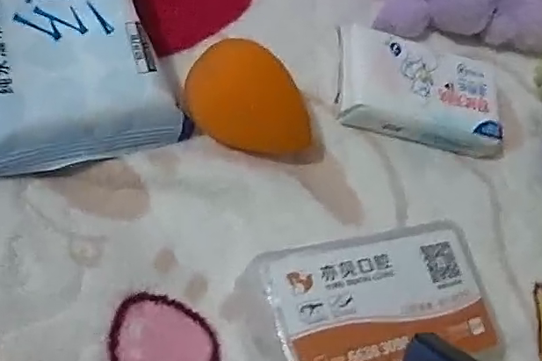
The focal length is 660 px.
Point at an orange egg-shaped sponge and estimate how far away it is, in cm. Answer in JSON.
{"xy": [248, 97], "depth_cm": 24.2}
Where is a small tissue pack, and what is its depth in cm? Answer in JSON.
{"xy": [422, 92], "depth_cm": 27.1}
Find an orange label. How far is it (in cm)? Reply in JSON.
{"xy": [373, 331], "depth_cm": 20.4}
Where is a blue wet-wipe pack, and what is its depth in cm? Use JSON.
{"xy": [61, 48], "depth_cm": 23.8}
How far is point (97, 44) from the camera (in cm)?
24.3
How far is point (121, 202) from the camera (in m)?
0.24
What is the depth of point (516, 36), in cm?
30.7
